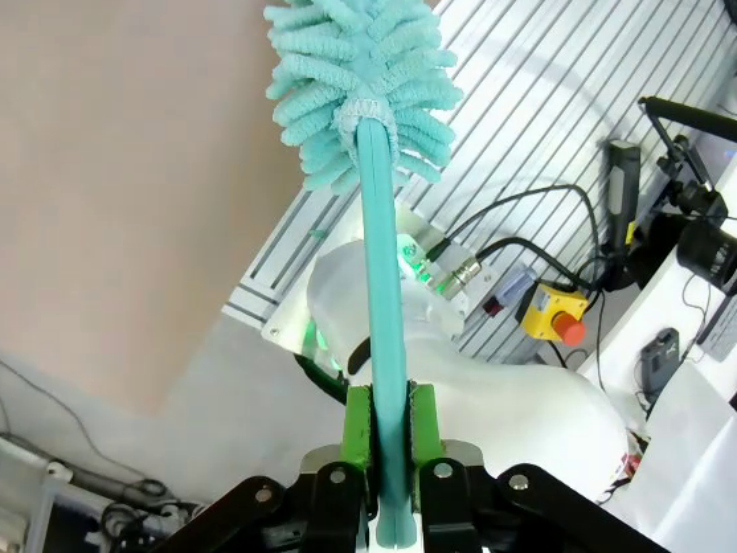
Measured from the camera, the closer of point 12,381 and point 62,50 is point 62,50.
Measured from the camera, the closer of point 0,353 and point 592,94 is point 592,94.
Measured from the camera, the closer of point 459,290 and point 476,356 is point 459,290.
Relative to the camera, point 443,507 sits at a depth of 9.0 cm.
